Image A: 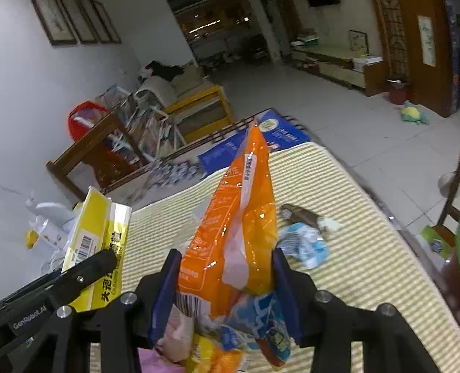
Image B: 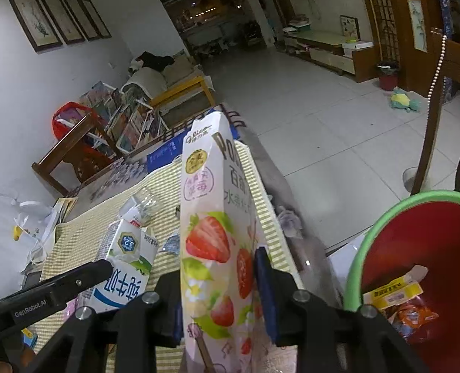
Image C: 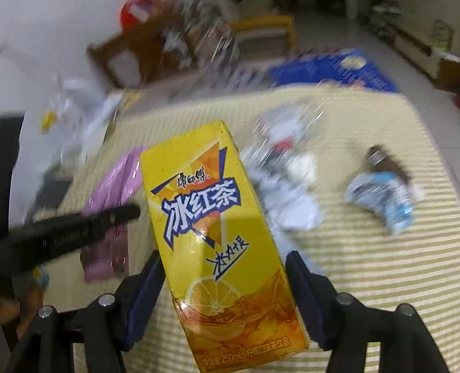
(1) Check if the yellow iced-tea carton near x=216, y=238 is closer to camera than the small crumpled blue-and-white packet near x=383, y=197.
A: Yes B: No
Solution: A: Yes
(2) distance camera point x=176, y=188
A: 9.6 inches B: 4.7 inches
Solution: B: 4.7 inches
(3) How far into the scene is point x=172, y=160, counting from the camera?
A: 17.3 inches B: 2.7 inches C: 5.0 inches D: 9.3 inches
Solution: C: 5.0 inches
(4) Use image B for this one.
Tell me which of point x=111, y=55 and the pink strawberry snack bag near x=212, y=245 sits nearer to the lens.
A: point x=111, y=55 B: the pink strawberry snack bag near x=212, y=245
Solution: B: the pink strawberry snack bag near x=212, y=245
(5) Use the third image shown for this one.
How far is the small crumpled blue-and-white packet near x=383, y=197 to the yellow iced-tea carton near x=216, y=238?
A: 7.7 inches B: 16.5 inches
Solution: A: 7.7 inches
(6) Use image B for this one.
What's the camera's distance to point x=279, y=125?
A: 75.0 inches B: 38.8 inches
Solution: A: 75.0 inches
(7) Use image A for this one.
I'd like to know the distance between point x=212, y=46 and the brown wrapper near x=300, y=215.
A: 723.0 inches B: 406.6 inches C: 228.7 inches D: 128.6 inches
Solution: C: 228.7 inches
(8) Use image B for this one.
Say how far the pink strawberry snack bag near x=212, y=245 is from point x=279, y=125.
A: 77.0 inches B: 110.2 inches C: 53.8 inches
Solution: A: 77.0 inches
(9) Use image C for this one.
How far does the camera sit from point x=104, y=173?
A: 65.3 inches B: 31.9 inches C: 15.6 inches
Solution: C: 15.6 inches
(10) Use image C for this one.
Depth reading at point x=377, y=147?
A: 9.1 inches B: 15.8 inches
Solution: A: 9.1 inches
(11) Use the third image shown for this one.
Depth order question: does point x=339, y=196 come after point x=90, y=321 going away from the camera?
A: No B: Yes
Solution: B: Yes
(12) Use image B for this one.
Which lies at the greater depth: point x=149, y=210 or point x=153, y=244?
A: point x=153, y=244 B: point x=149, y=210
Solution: B: point x=149, y=210
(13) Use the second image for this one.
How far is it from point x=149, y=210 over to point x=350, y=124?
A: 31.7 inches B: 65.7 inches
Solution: B: 65.7 inches
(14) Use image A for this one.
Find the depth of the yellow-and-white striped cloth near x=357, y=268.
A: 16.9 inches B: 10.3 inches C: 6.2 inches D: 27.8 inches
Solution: B: 10.3 inches
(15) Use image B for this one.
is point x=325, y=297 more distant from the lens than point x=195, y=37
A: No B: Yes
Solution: A: No
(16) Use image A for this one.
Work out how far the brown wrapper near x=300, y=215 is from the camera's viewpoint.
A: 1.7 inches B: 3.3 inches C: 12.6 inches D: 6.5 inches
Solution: C: 12.6 inches
